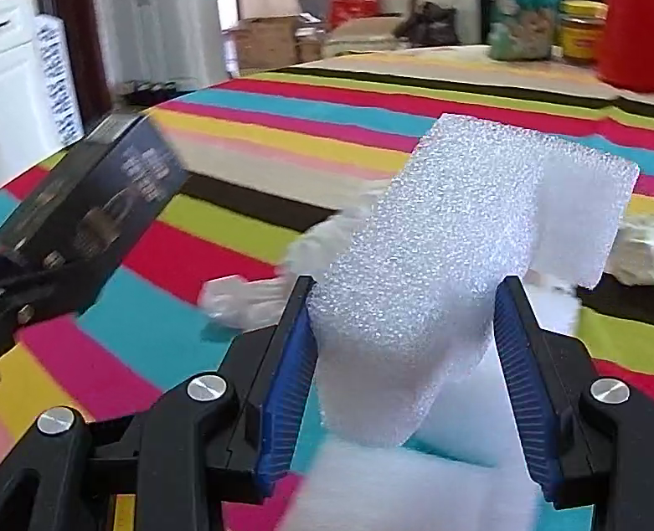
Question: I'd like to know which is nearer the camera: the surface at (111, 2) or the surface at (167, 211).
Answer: the surface at (167, 211)

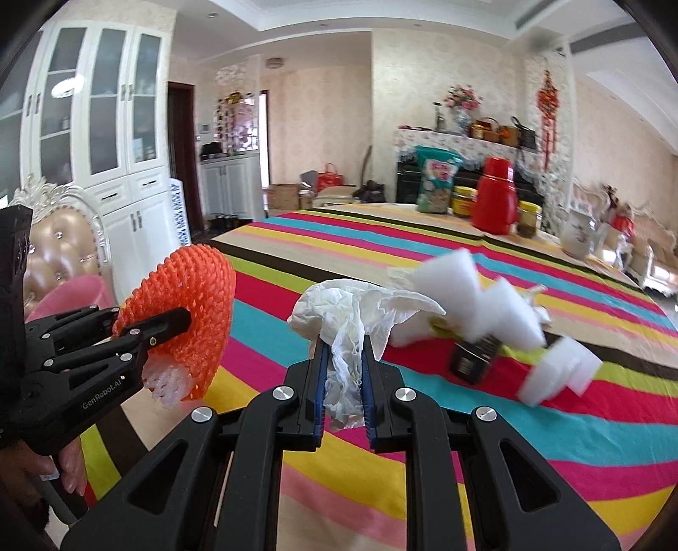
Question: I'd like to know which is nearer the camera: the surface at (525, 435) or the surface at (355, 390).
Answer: the surface at (355, 390)

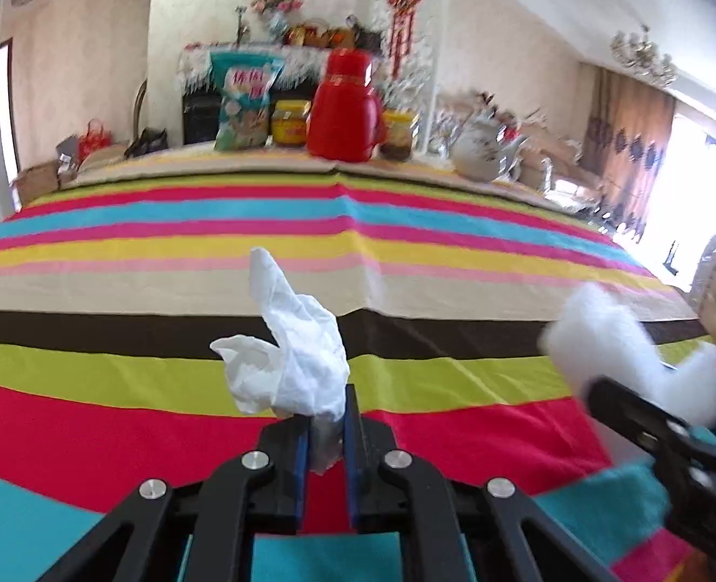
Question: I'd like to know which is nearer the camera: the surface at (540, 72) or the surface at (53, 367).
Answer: the surface at (53, 367)

